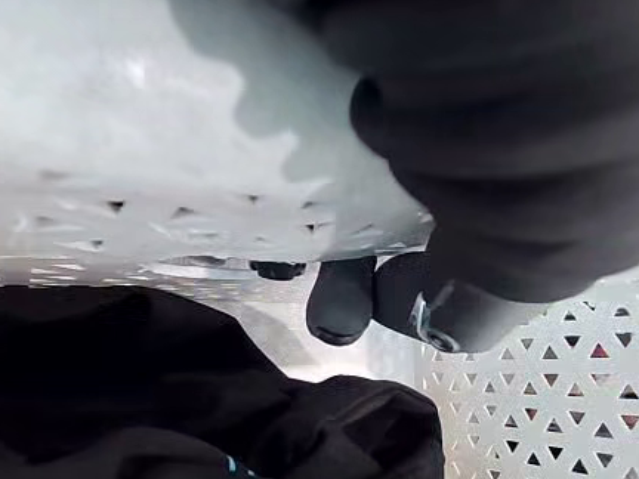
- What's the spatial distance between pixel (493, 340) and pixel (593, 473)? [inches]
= 5.3
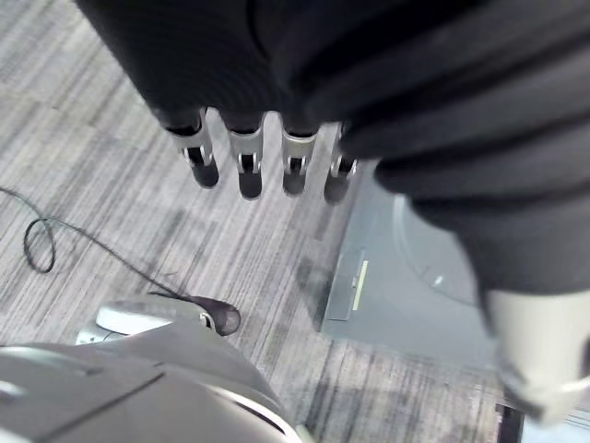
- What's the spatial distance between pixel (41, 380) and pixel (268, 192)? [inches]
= 21.0
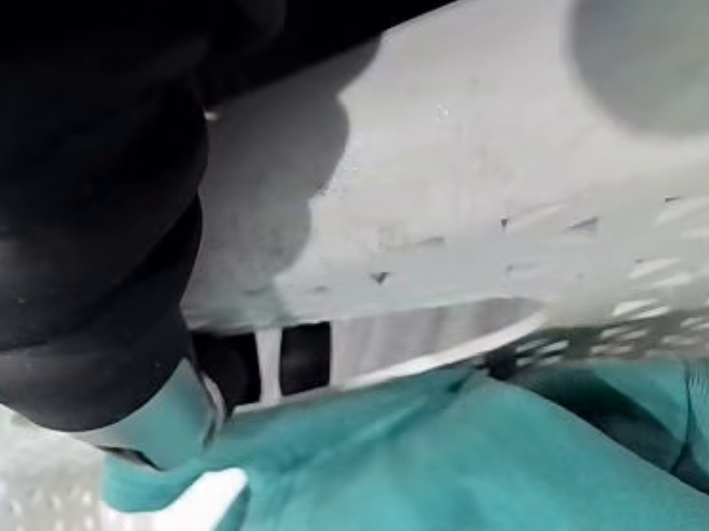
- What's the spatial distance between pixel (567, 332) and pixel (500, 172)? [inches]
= 3.1
